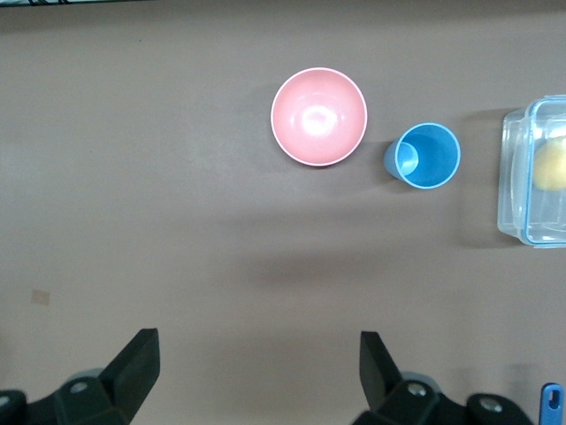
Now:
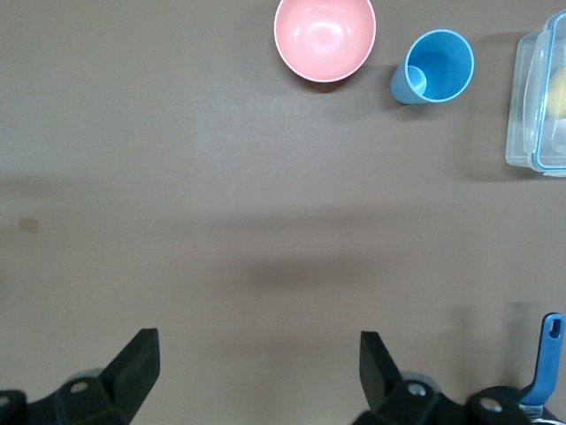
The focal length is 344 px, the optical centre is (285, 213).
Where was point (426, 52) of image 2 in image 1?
[417, 136]
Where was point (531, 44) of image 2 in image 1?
[515, 123]
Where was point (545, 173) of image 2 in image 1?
[535, 246]
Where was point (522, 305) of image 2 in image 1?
[521, 367]
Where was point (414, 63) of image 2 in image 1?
[406, 141]
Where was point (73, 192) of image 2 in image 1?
[83, 266]
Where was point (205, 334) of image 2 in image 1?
[210, 398]
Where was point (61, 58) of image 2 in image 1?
[73, 143]
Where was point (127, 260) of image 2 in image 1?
[135, 329]
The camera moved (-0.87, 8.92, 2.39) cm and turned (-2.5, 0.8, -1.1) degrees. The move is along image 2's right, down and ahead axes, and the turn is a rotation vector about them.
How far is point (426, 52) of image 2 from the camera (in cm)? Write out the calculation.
In image 1: (417, 136)
Lens distortion: small
Without the rotation = (417, 136) rotated by (2.5, -0.8, 1.1) degrees = (414, 123)
Shift in y = 123 - 52 = 71 px
Pixels from centre = 123 - 213 = -90 px
Depth = (focal length * move down - pixels from centre * move ahead) / shift = (344 * 8.92 - (-90) * 2.39) / 71 = (3068.48 - (-215.1)) / 71 = 3283.58 / 71 = 46.2 cm
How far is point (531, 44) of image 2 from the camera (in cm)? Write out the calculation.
In image 1: (515, 123)
Lens distortion: small
Without the rotation = (515, 123) rotated by (2.5, -0.8, 1.1) degrees = (513, 112)
Shift in y = 112 - 44 = 68 px
Pixels from centre = 112 - 213 = -101 px
Depth = (focal length * move down - pixels from centre * move ahead) / shift = (344 * 8.92 - (-101) * 2.39) / 68 = (3068.48 - (-241.39)) / 68 = 3309.87 / 68 = 48.7 cm
